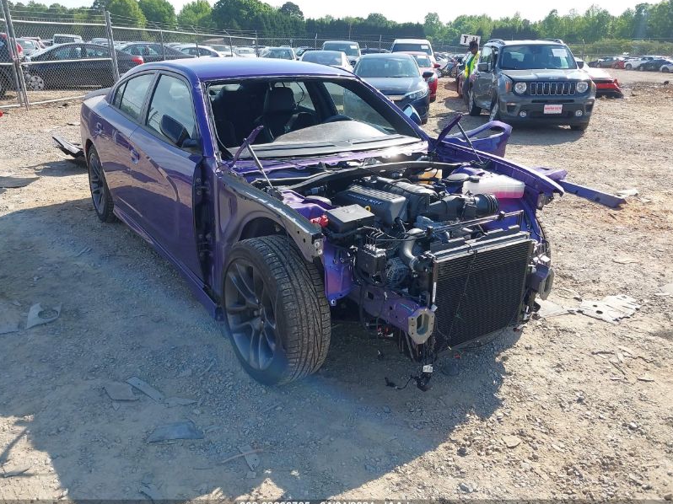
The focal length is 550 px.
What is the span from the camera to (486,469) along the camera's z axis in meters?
2.68

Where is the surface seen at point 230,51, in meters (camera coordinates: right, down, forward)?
(-4.63, -8.77, 23.89)

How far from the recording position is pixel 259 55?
23.8 metres

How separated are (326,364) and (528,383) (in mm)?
1237

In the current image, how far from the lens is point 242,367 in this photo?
3361mm

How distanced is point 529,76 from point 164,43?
44.5ft

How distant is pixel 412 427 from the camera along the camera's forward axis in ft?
9.68

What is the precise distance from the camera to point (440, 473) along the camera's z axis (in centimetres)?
265

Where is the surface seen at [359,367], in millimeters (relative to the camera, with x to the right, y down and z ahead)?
(145, 723, 3446)

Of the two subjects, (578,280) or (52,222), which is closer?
(578,280)

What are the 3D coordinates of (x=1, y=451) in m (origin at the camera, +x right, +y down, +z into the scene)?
(-1.68, 1.00, 2.75)

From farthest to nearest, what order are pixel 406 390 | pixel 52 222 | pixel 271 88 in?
pixel 52 222
pixel 271 88
pixel 406 390

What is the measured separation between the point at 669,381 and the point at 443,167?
6.54ft

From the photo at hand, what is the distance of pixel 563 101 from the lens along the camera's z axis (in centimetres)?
1085

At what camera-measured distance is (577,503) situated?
2.50 metres

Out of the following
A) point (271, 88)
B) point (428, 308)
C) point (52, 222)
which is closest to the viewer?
point (428, 308)

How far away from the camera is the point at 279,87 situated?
4.48m

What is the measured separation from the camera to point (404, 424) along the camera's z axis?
9.75 feet

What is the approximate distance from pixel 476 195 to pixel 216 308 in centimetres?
182

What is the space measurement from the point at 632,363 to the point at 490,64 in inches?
405

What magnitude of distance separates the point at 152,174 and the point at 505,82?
29.6 feet

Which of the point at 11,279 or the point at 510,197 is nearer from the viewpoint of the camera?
the point at 510,197

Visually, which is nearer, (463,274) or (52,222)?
(463,274)
